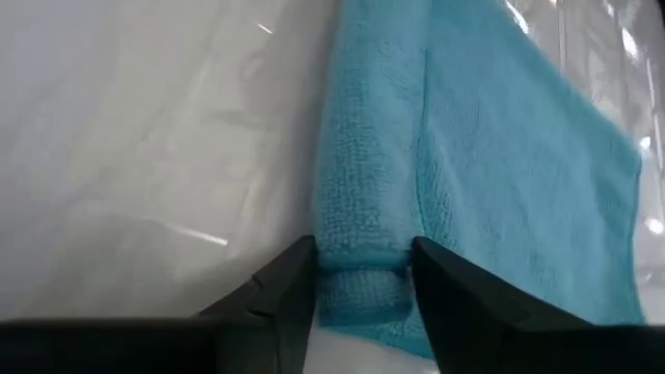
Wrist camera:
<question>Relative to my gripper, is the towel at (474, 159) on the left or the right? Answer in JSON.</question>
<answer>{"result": "right"}</answer>
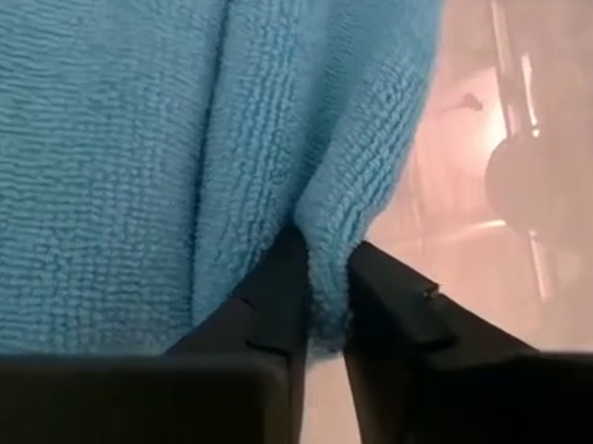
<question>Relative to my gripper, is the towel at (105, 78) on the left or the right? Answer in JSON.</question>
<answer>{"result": "left"}</answer>
